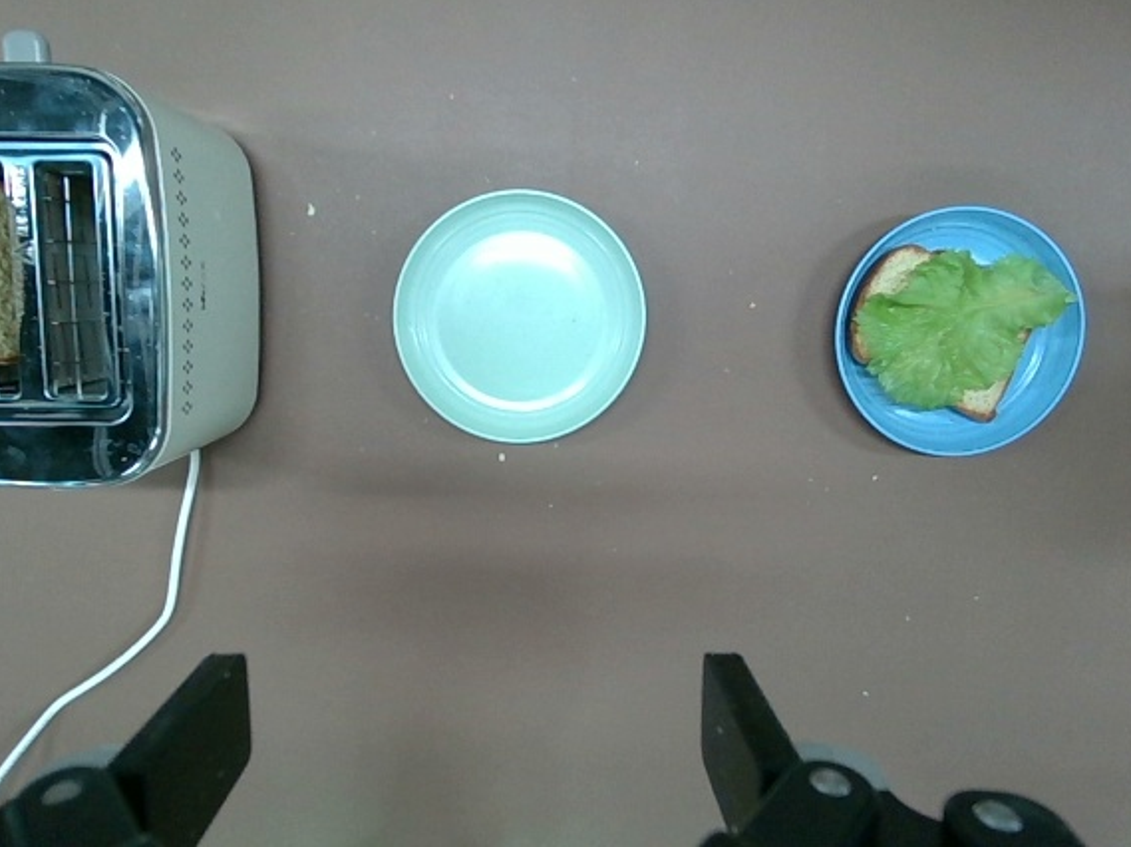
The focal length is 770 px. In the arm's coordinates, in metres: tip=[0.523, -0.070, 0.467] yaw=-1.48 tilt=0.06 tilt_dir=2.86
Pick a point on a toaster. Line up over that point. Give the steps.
Toaster: at (130, 195)
Spot straight below the gripper: (527, 372)
Offset right in the picture ~ -0.223 m
Offset up in the picture ~ 0.132 m
Picture right, in the arm's axes = (cos(yaw), sin(yaw)) = (cos(-1.48), sin(-1.48)) = (0.091, -0.996)
Picture up, in the arm's axes = (-sin(yaw), cos(yaw)) = (0.996, 0.091)
Move = offset right * picture right + offset up * picture up = -0.223 * (0.091, -0.996) + 0.132 * (0.996, 0.091) = (0.111, 0.234) m
Target = tip + move = (0.523, -0.070) + (0.111, 0.234) = (0.634, 0.164) m
Length of the move = sqrt(0.111**2 + 0.234**2) = 0.259 m
Lined up to begin with (within 0.02 m)? 0.259 >= 0.02, so no
